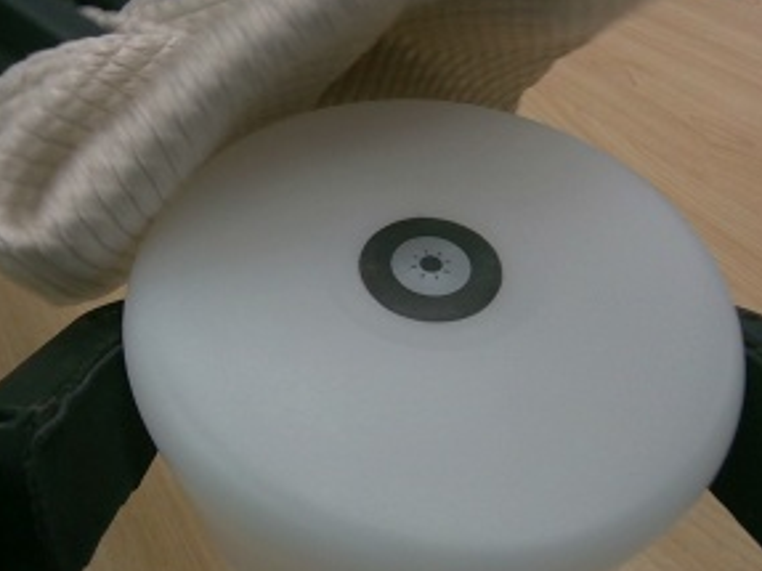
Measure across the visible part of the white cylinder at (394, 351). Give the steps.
Actual size: about 7.1 cm
Endpoints: (128, 351), (739, 351)
Size in pixels = 739 - 128 = 611 px
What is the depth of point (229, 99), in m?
0.091
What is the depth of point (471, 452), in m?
0.057
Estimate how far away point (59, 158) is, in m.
0.089
